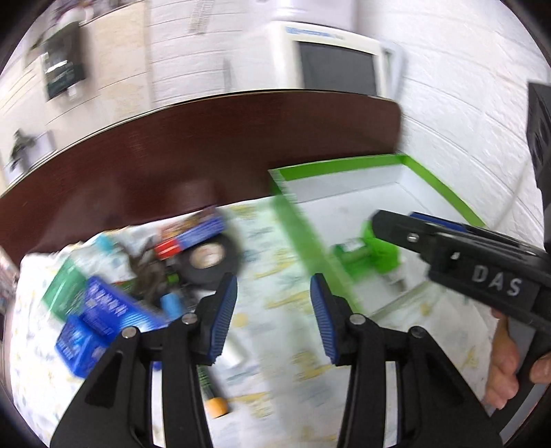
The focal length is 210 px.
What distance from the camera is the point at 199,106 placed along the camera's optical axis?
0.188 m

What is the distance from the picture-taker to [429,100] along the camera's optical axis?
0.240 metres

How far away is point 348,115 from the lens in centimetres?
25.4

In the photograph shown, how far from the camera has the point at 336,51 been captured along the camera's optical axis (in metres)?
0.229

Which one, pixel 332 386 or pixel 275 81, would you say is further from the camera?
pixel 275 81

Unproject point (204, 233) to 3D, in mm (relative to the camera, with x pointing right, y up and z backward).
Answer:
(-80, -9, -226)

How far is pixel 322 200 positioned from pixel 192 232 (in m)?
0.198

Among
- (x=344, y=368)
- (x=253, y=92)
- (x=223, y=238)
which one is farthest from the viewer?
(x=223, y=238)

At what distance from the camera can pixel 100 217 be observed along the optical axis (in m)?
0.215

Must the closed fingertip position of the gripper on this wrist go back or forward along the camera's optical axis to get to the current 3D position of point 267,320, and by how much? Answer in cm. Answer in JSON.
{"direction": "forward", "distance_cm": 6.4}

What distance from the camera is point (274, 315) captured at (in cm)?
19.8

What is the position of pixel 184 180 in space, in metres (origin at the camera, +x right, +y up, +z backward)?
(-0.113, 0.055, -0.238)

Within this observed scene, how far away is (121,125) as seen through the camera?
6.38 inches

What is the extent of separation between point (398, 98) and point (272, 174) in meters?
0.297

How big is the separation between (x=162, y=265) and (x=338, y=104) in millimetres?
291

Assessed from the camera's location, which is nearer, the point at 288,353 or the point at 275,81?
the point at 288,353

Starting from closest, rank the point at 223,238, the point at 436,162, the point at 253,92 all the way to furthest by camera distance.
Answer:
the point at 253,92 < the point at 223,238 < the point at 436,162

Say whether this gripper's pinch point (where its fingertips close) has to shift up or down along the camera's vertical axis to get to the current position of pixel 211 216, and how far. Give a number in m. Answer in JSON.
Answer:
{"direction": "up", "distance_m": 0.045}

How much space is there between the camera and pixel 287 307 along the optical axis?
205 millimetres

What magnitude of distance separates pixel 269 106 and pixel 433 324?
31.8cm

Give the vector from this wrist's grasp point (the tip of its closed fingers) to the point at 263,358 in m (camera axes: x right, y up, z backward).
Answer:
(-0.012, -0.087, -0.035)

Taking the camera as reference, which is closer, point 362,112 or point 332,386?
point 332,386

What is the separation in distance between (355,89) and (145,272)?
0.389 meters

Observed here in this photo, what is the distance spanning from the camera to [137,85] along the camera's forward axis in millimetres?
461

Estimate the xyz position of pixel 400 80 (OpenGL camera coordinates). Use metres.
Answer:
(0.226, 0.264, -0.267)

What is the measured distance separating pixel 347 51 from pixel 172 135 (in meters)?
0.288

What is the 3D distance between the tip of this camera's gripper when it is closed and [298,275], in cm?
10.7
